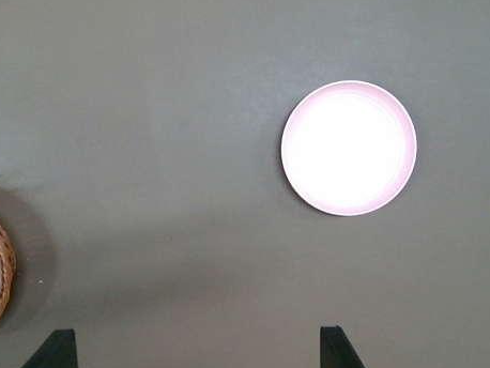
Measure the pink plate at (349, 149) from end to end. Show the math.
Real size: about 19.8 cm
Opposite edges: (348, 80), (348, 216)
Size in the image = 216 - 80 = 136 px
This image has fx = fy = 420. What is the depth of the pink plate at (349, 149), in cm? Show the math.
Depth = focal length * real size / size in the image = 420 * 19.8 / 136 = 61.1 cm
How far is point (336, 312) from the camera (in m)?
0.64
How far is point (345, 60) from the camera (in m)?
0.61
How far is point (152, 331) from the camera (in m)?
0.66
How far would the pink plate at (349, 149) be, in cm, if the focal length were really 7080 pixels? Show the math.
Depth = focal length * real size / size in the image = 7080 * 19.8 / 136 = 1030.8 cm
